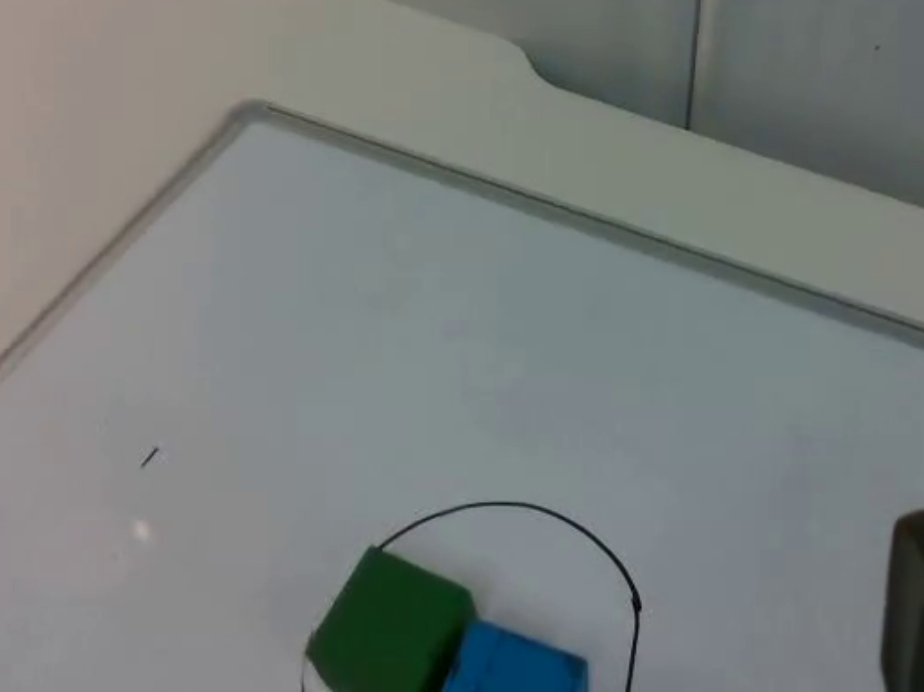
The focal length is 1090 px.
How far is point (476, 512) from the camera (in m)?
0.516
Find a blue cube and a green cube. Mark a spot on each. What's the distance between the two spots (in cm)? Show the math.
Blue cube: at (501, 660), depth ≈ 42.2 cm
Green cube: at (388, 637), depth ≈ 43.1 cm
Gap in the image plane ≈ 4.5 cm
Depth gap = 43.1 - 42.2 = 0.9 cm
Straight-line distance = √(gap in the image plane² + depth gap²) = √(4.5² + 0.9²) = 4.6 cm
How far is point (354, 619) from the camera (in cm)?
43.7
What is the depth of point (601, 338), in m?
0.572
